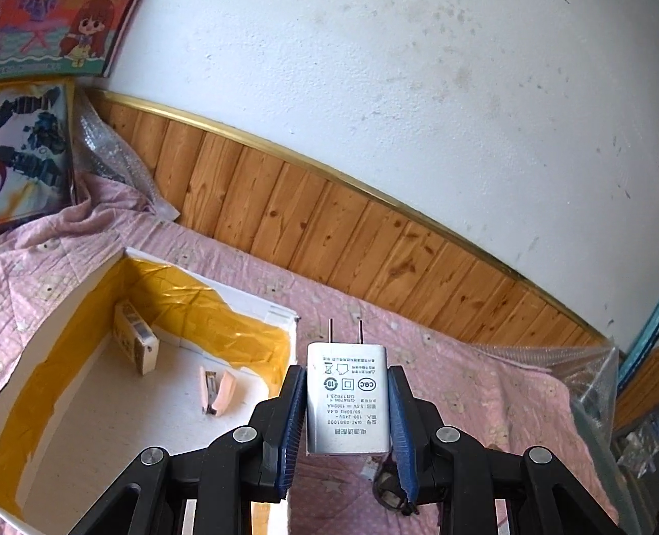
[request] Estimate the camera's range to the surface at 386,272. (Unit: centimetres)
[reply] 67.8 cm
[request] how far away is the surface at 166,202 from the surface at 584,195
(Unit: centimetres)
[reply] 96.7 cm
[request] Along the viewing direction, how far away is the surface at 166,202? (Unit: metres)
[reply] 0.604 m
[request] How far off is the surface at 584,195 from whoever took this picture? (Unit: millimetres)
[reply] 564 mm
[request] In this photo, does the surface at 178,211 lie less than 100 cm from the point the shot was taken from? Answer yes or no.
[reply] yes
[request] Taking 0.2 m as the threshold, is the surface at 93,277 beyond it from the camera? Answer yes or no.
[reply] yes
